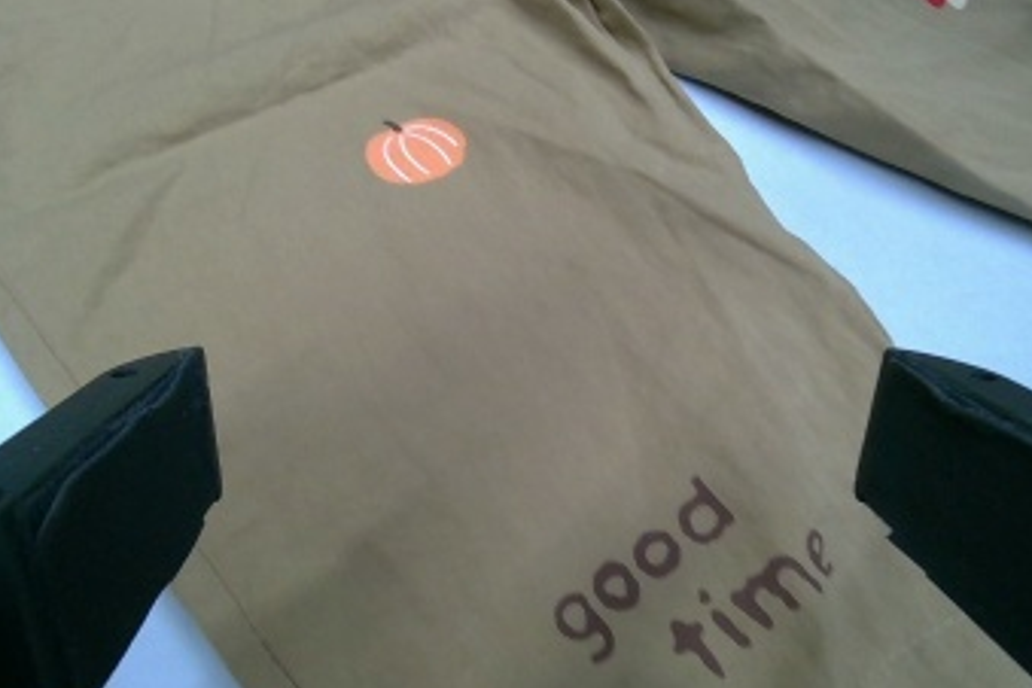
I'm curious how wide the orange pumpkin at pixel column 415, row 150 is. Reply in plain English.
2.7 centimeters wide.

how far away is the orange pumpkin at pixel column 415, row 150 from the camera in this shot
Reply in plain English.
The camera is 18.2 centimeters from the orange pumpkin at pixel column 415, row 150.

